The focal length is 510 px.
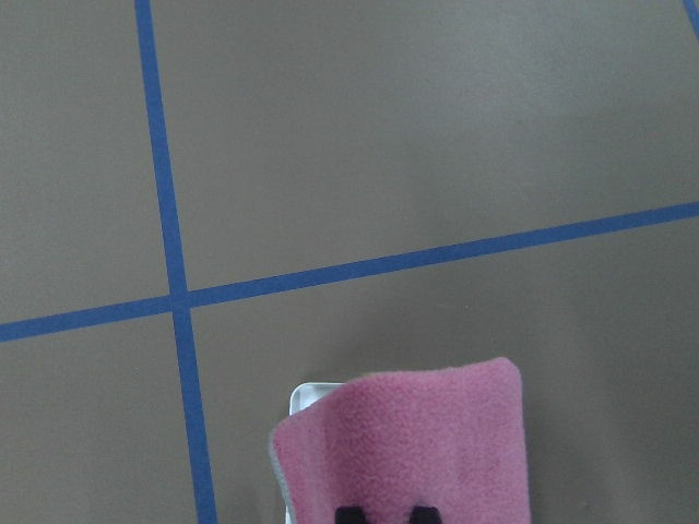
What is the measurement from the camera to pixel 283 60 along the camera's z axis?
1.128ft

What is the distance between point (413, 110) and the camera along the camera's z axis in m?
0.343

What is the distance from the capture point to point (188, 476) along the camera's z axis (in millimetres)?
274

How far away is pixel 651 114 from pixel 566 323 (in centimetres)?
17.0

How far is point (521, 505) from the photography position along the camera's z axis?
20.2 centimetres

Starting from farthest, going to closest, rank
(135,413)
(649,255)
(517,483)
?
(649,255)
(135,413)
(517,483)

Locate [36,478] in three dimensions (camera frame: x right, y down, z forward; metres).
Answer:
(-0.166, 0.113, 0.268)

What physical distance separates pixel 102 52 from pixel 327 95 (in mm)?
150

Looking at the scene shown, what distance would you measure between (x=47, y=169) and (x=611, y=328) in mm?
361

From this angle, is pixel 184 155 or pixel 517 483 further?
pixel 184 155

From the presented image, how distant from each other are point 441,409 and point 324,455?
0.147 ft

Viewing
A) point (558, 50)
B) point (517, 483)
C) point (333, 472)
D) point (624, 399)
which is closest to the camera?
point (333, 472)

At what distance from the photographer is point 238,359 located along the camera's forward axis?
29.2 cm

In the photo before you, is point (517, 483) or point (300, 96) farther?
point (300, 96)

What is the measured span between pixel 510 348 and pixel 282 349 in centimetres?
13.7

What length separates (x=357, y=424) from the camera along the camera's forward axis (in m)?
0.170

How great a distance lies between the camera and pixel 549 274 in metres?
0.322

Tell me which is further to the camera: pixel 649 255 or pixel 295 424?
pixel 649 255

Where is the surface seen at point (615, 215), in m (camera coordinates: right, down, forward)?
(0.176, -0.033, 0.336)

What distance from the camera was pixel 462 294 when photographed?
31.3cm

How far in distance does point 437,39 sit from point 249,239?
195 millimetres

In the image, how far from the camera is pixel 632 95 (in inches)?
14.21

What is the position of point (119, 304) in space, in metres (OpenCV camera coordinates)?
(-0.133, 0.023, 0.294)
